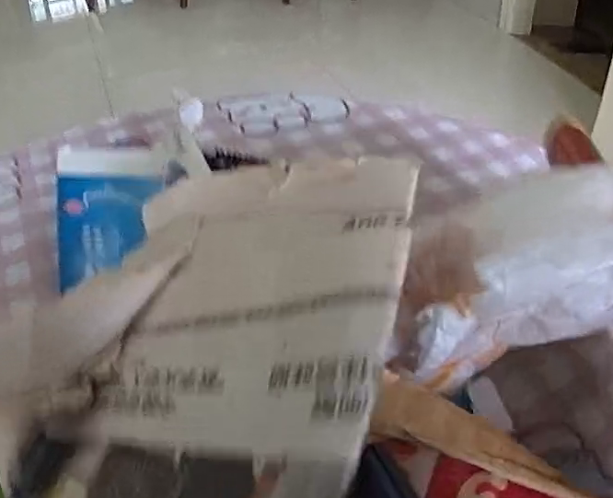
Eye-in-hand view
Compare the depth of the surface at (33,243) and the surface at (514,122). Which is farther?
surface at (514,122)

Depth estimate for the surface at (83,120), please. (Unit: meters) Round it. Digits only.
1.7

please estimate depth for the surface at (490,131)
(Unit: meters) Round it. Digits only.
0.3

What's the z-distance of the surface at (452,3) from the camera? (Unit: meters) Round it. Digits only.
2.8

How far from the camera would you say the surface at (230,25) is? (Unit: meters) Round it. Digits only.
2.4

